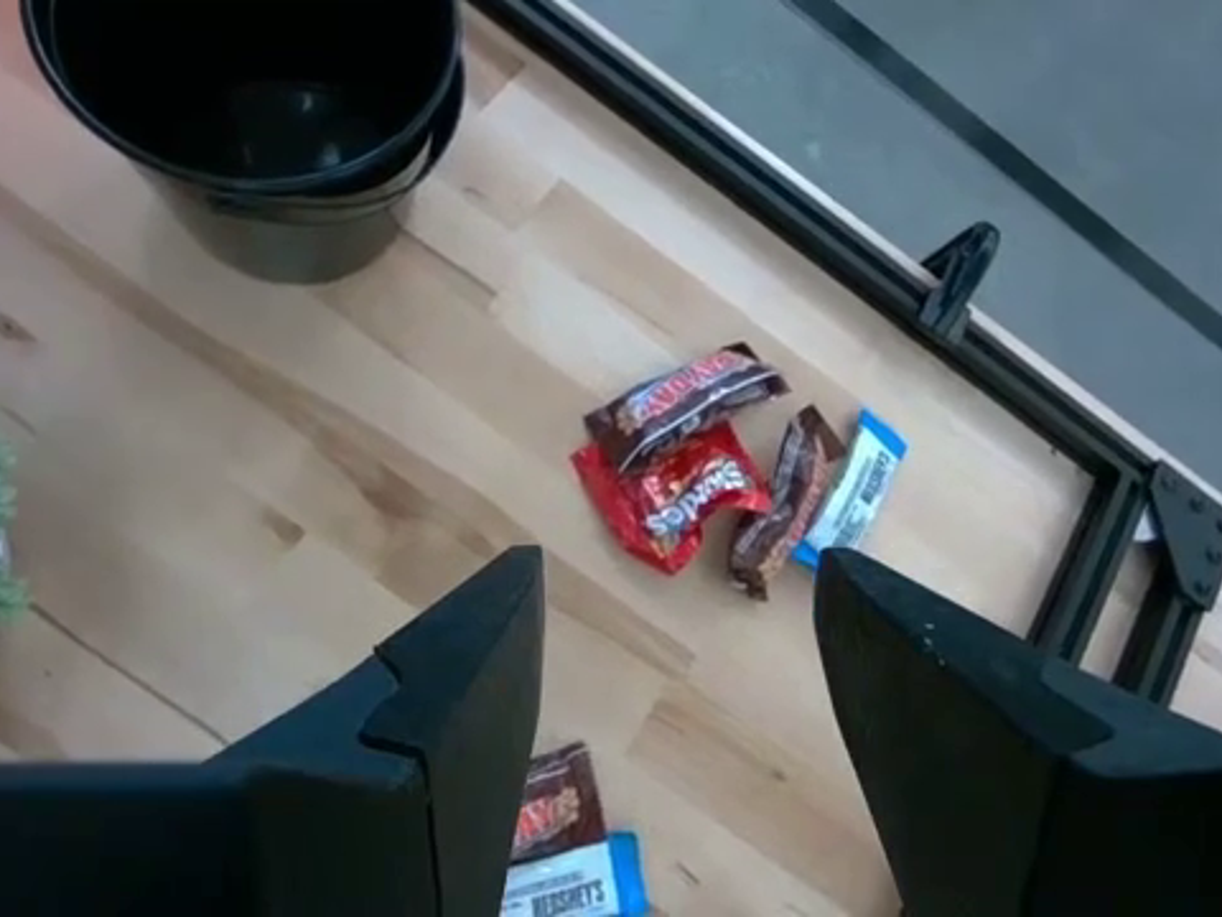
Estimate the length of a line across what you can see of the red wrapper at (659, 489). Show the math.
True size ≈ 7.6 cm
Edge pixels: (607, 523), (738, 440)
Apparent size = √((738 - 607)² + (523 - 440)²) = 155 px
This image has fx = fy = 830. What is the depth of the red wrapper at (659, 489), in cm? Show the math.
Depth = focal length · true size / apparent size = 830 · 7.6 / 155 = 40.7 cm
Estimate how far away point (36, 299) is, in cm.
36.0
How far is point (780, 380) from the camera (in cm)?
41.1
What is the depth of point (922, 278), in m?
0.45
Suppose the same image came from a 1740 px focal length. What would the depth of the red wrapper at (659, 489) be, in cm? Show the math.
Depth = focal length · true size / apparent size = 1740 · 7.6 / 155 = 85.3 cm
